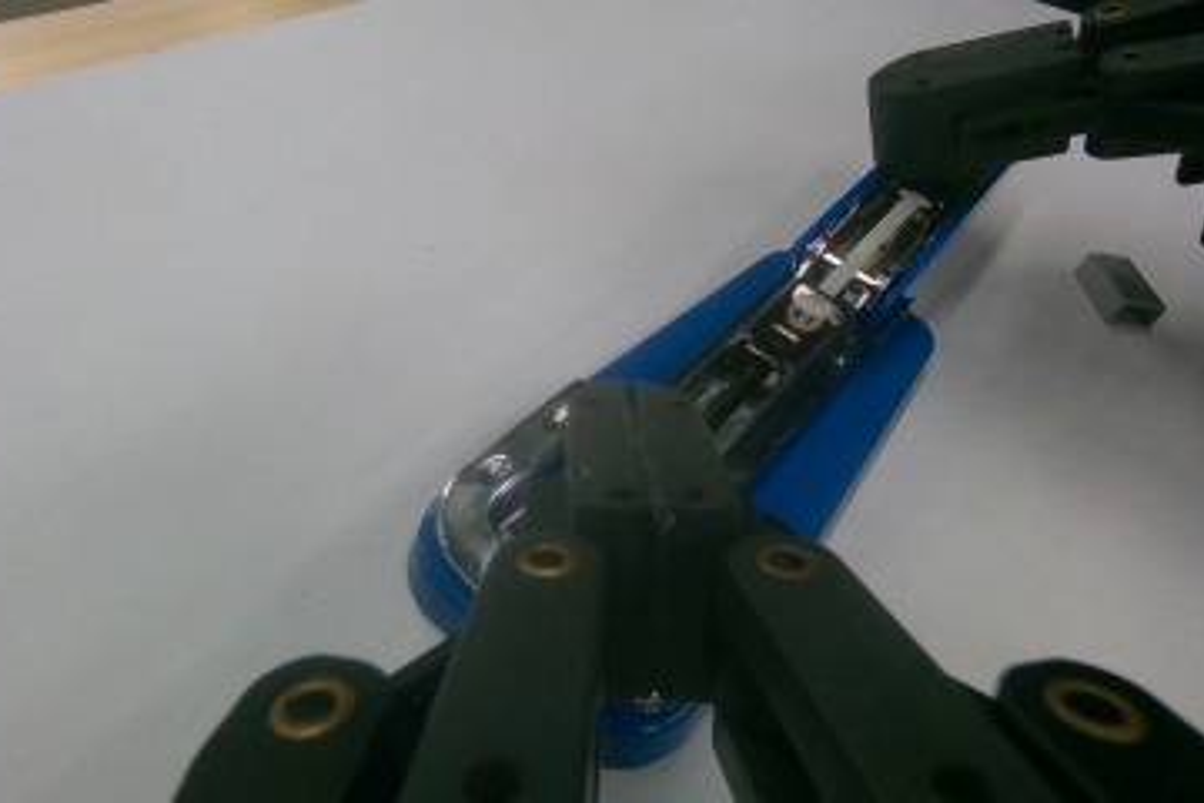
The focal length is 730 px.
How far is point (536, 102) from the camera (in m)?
0.259
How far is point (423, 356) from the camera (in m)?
0.169
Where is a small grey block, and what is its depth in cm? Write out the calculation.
Position in the image: (1125, 296)
Endpoints: (1090, 254), (1145, 326)
Size in pixels = √((1145 − 1090)² + (326 − 254)²) = 91 px
True size ≈ 2.6 cm
Depth = focal length × true size / size in pixels = 730 × 2.6 / 91 = 20.9 cm
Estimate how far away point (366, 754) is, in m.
0.054
